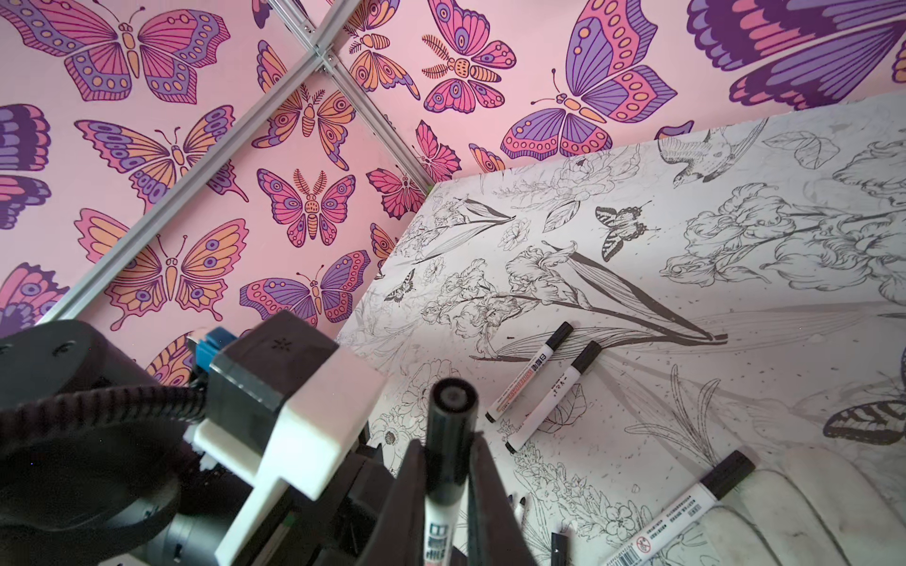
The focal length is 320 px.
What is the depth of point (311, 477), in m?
0.09
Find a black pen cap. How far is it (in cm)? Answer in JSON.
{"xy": [454, 395], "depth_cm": 8.2}
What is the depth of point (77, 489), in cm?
11.6
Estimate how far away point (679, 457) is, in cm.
25.0
